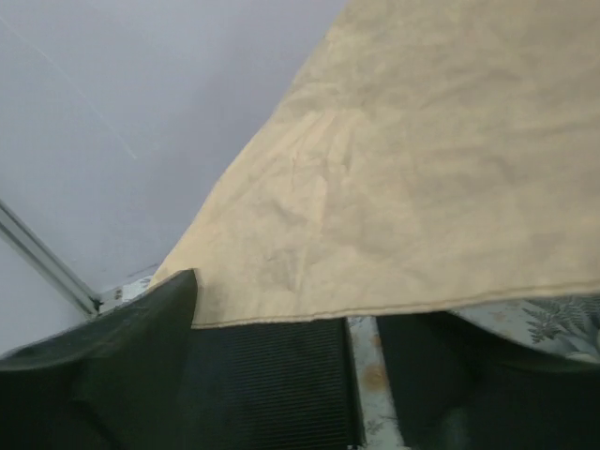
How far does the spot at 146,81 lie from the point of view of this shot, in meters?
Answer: Maybe 0.587 meters.
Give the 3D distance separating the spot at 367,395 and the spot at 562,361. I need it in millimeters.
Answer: I'd say 489 millimeters.
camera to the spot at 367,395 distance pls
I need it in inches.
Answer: 20.4 inches from the camera.
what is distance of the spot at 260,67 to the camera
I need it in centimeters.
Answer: Roughly 62.6 centimeters.
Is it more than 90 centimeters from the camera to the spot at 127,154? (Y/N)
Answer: N.
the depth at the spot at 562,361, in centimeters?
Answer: I'd say 7.2 centimeters.
